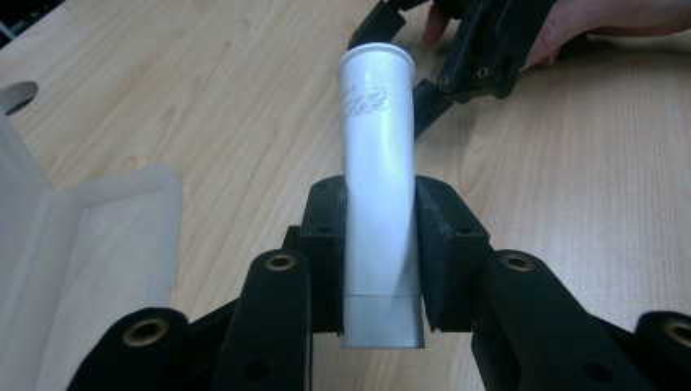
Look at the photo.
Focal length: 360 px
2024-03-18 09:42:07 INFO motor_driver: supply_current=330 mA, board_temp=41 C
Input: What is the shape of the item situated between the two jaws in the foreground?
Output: The item is a long, narrow cylinder.
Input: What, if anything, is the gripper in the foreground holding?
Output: The gripper is holding a white tube between its two black jaws.
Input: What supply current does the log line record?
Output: 330 mA
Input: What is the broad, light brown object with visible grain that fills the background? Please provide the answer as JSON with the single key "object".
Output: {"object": "wooden table"}
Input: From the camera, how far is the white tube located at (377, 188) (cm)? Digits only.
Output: 10
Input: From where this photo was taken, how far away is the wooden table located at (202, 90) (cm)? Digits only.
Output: 28
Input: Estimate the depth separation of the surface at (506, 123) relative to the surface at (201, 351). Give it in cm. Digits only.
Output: 15
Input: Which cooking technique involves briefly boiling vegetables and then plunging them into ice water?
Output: Blanching
